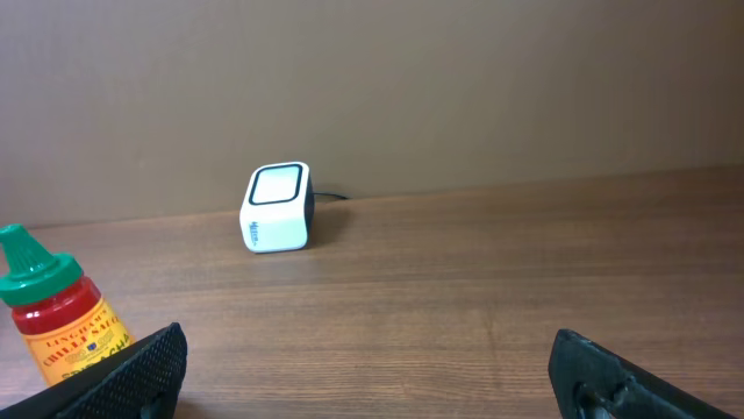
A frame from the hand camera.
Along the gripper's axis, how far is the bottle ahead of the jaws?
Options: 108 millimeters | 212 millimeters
108 millimeters
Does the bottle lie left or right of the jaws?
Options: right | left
left
